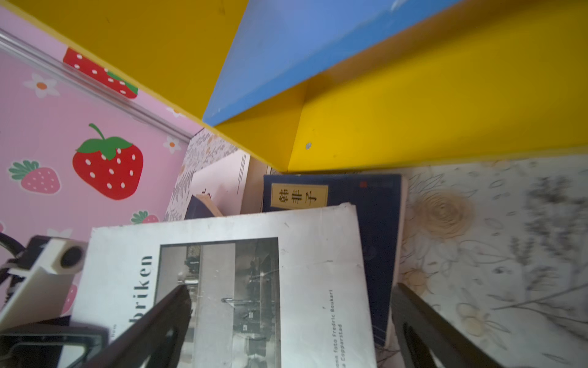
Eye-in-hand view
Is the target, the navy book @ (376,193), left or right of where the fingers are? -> Relative to the end effector, the navy book @ (376,193) falls on the right.
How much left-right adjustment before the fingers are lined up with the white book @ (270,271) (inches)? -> The TCP must translate sideways to align with the white book @ (270,271), by 0.5 in left.
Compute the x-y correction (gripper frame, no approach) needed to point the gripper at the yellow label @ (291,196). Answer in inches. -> Aligning the claw with the yellow label @ (291,196) in gripper coordinates takes 0.1 in right and 2.0 in down.
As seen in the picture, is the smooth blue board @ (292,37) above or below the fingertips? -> The smooth blue board @ (292,37) appears above the fingertips in the picture.
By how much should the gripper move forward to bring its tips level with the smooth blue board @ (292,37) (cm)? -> The approach-axis offset between the TCP and the smooth blue board @ (292,37) is 9.9 cm.
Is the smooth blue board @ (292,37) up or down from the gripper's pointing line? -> To aim directly at the smooth blue board @ (292,37), the end effector must shift, in its own frame, up.
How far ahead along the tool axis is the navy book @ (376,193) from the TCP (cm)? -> Ignoring sideways offset, the navy book @ (376,193) is ahead of the fingertips along the approach axis by 10.5 cm.
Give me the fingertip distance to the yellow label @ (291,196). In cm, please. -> Distance from the claw tips to the yellow label @ (291,196) is estimated at 17.8 cm.
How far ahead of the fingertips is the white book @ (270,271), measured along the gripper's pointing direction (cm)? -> Looking down the gripper's axis, the fingertips are behind the white book @ (270,271) by 4.8 cm.
